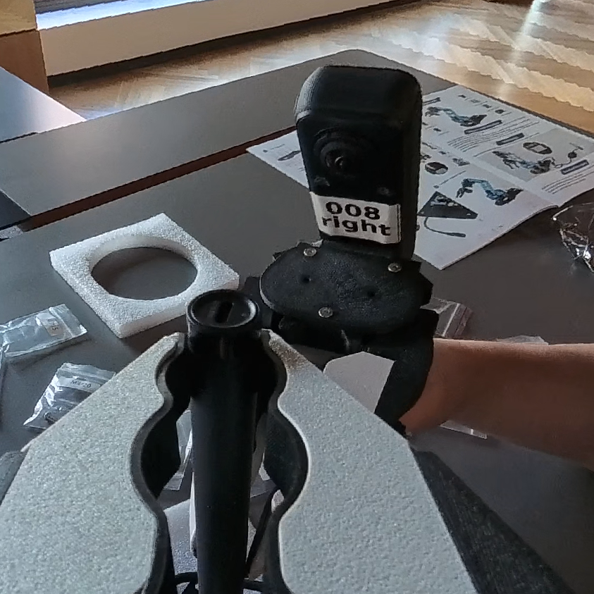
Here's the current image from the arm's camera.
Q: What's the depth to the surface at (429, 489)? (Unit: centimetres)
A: 8.6 cm
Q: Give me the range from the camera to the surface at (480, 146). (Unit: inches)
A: 30.7 in
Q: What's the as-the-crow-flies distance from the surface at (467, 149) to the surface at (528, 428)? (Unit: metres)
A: 0.501 m
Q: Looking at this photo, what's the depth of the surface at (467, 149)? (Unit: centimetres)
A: 76.9 cm
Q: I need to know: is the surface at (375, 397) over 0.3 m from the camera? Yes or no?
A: No
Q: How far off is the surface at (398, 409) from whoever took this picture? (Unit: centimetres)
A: 21.9 cm
